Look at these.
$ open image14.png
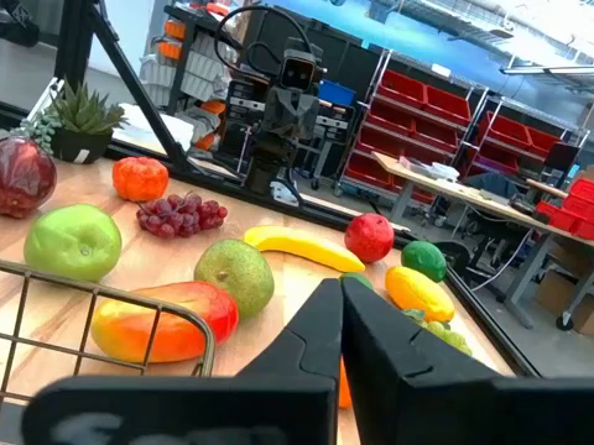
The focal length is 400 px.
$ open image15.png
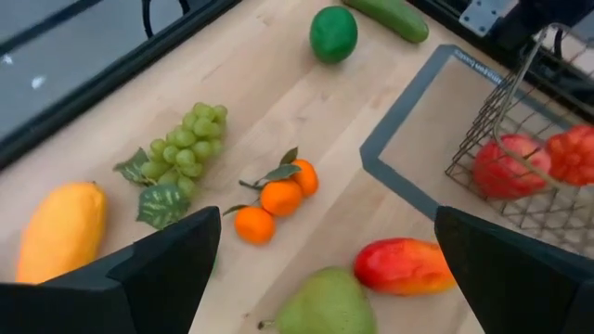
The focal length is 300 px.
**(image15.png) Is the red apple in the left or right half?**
Right

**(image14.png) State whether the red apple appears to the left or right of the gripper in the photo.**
Left

